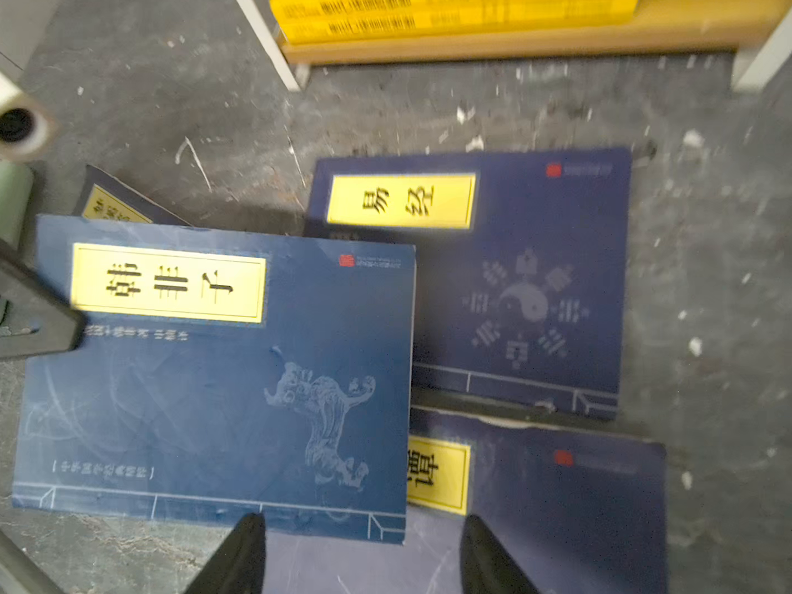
Query: If a tag for the gripper must sit beside it facing the yellow cover label at (131, 281), should it go on the gripper's right or left side?
A: left
B: right
Result: A
Query: If the arm was aimed at the navy book at (515, 223) but stopped at the blue book at (227, 401), on which side of its target did it miss, left or right?
A: left
B: right
Result: A
Query: Suppose the photo is turned upside down. Does the yellow cover label at (131, 281) end up nearer the top than the blue book at (227, 401)?
A: yes
B: no
Result: B
Query: Suppose you tipped the photo onto its side so its top edge faced right. Which of the yellow cover label at (131, 281) or the blue book at (227, 401) would sit nearer the right edge?
A: the blue book
B: the yellow cover label
Result: B
Query: Mirror this picture across its horizontal midline: is the yellow cover label at (131, 281) now left or right of centre?
A: left
B: right
Result: A
